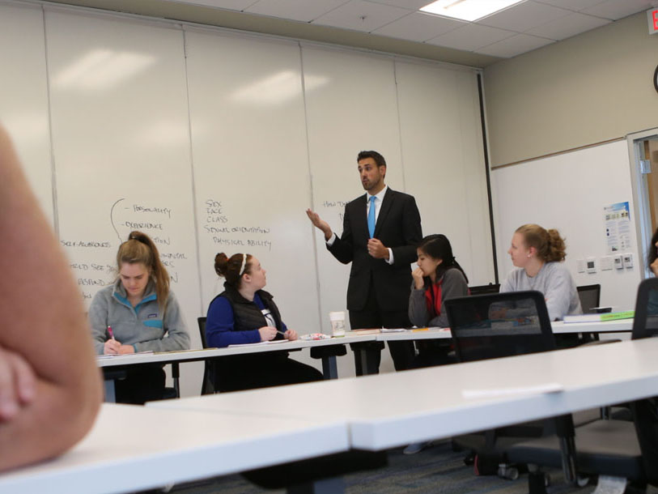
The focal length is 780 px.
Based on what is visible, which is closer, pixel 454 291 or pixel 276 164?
pixel 454 291

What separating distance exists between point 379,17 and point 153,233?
2.45 meters

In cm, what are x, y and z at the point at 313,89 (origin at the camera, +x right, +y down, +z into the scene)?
(-13, -134, 665)

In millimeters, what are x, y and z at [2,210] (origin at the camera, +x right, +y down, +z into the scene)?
(-246, -28, 586)

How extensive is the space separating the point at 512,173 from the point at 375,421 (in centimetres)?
714

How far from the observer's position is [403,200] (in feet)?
17.7

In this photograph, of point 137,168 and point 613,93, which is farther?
point 613,93

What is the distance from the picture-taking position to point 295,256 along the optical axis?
6379mm

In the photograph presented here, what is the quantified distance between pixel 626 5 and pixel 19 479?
21.9 ft

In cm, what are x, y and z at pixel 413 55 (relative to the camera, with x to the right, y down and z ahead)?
(80, -180, 734)

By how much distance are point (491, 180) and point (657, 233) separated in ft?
12.7

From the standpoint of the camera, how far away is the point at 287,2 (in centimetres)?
574

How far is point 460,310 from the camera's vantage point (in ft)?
8.33

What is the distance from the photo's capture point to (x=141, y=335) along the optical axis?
3.90 metres

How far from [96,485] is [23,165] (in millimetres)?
257

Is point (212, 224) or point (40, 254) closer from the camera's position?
point (40, 254)

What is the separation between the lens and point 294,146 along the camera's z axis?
647 cm

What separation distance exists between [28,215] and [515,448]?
155cm

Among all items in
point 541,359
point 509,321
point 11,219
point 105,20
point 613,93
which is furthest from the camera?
point 613,93

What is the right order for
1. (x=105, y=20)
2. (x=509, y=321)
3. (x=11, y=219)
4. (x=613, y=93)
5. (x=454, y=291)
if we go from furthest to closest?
(x=613, y=93) > (x=105, y=20) > (x=454, y=291) > (x=509, y=321) > (x=11, y=219)

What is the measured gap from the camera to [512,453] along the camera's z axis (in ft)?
6.20

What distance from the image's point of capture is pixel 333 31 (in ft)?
21.3

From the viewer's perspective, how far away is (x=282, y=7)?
5820 millimetres
